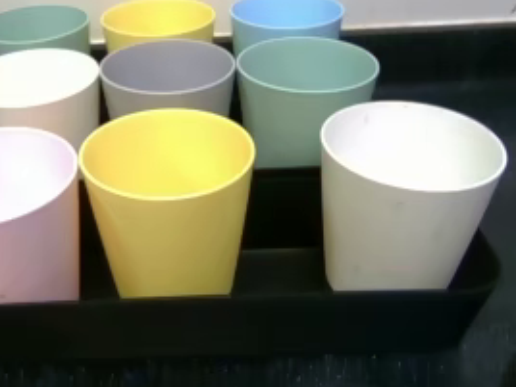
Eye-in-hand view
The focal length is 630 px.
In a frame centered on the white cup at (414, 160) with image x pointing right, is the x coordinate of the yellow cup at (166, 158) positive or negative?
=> negative
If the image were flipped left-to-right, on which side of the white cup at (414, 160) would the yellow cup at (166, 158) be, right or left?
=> right
